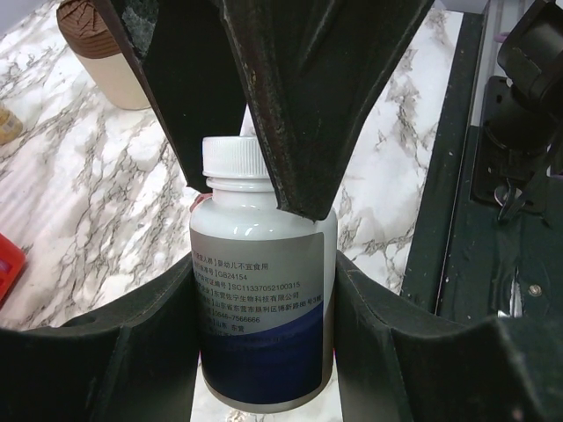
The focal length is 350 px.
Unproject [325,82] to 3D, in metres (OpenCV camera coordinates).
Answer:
(0.009, -0.030, 0.077)

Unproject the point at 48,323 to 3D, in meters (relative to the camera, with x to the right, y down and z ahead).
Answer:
(-0.223, 0.103, 0.323)

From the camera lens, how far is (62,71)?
20.14 inches

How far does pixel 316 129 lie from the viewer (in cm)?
7.9

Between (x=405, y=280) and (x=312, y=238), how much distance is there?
25.6cm

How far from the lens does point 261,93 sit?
7.2 cm

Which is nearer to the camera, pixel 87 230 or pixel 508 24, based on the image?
pixel 87 230

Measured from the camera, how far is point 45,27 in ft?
1.88

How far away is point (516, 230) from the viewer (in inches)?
13.43

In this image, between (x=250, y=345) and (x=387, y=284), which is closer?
(x=250, y=345)

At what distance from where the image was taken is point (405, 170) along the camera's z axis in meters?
0.39

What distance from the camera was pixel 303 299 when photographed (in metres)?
0.10

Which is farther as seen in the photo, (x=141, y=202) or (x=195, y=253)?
(x=141, y=202)

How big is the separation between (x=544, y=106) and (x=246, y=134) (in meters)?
0.30

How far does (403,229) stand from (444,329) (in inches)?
11.78

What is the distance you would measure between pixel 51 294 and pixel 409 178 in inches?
15.40

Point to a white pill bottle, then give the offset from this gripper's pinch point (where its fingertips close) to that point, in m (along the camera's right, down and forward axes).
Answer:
(260, 308), offset (0.000, 0.008, -0.049)

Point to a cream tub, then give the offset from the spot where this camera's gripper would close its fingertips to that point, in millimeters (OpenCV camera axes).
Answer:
(101,53), offset (-199, -201, 234)

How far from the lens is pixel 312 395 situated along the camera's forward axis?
0.373 ft
